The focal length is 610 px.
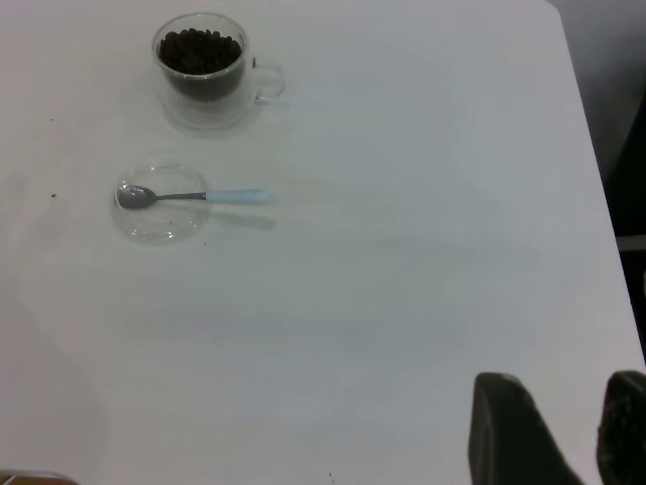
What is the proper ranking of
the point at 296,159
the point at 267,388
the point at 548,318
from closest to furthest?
the point at 267,388 < the point at 548,318 < the point at 296,159

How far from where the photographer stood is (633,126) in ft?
3.227

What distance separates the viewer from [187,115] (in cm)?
61.1

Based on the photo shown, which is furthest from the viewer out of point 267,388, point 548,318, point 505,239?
point 505,239

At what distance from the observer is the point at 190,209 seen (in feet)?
1.838

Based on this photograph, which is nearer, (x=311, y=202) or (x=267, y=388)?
(x=267, y=388)

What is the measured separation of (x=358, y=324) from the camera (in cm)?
50.6

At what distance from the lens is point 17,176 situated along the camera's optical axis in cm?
57.3

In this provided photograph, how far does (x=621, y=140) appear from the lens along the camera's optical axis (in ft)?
3.346

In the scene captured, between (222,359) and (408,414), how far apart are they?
0.150 metres

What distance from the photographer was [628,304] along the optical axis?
1.721 ft

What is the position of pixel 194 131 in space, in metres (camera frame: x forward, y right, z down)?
(0.610, -0.122, -0.115)

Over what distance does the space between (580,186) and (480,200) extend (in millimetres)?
99

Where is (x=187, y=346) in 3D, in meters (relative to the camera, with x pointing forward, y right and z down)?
(0.491, -0.104, 0.078)

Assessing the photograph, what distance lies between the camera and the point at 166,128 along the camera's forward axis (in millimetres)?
610

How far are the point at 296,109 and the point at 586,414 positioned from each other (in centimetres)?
38.5

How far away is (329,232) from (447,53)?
0.272 m

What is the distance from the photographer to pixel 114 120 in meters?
0.613

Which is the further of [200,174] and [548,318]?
[200,174]

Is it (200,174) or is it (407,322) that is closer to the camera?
(407,322)

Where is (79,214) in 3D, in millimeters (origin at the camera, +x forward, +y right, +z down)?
(553, -213, -30)

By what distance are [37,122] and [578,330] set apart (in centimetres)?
53.4

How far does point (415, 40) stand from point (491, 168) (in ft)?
0.617
